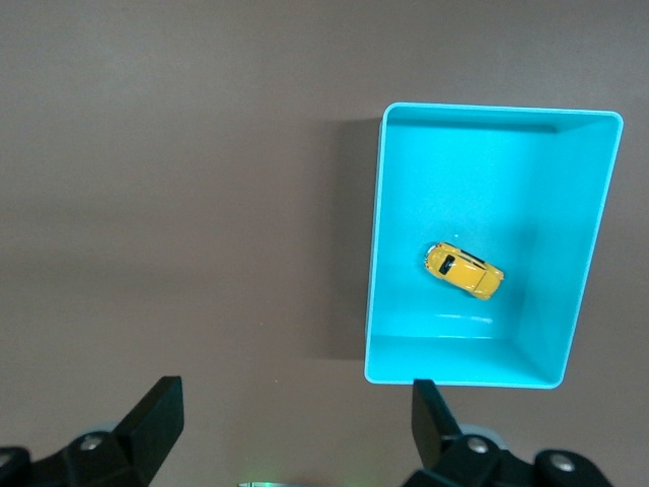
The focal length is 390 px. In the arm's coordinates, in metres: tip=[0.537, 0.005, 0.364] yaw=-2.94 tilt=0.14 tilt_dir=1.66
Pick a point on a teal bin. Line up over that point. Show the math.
Teal bin: pixel (503, 183)
Spot straight below the gripper: (320, 221)
Error right in the image ≈ 0.238 m
Error up in the image ≈ 0.048 m
Image right, in the arm's axes = (cos(yaw), sin(yaw)) = (cos(-2.94), sin(-2.94)) = (-0.980, -0.200)
Image up, in the arm's axes = (-sin(yaw), cos(yaw)) = (0.200, -0.980)
Move = error right × image right + error up × image up = 0.238 × (-0.980, -0.200) + 0.048 × (0.200, -0.980) = (-0.224, -0.095) m
Target = tip + move = (0.537, 0.005) + (-0.224, -0.095) = (0.313, -0.090) m
Distance to move = √((-0.224)² + (-0.095)²) = 0.243 m
Lined up before moving (within 0.02 m)? 0.243 ≥ 0.02, so no
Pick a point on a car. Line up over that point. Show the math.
Car: pixel (451, 264)
Spot straight below the gripper: (320, 221)
Error right in the image ≈ 0.166 m
Error up in the image ≈ -0.049 m
Image right, in the arm's axes = (cos(yaw), sin(yaw)) = (cos(-2.94), sin(-2.94)) = (-0.980, -0.200)
Image up, in the arm's axes = (-sin(yaw), cos(yaw)) = (0.200, -0.980)
Move = error right × image right + error up × image up = 0.166 × (-0.980, -0.200) + (-0.049) × (0.200, -0.980) = (-0.172, 0.015) m
Target = tip + move = (0.537, 0.005) + (-0.172, 0.015) = (0.365, 0.020) m
Distance to move = √((-0.172)² + 0.015²) = 0.173 m
Lined up before moving (within 0.02 m)? 0.173 ≥ 0.02, so no
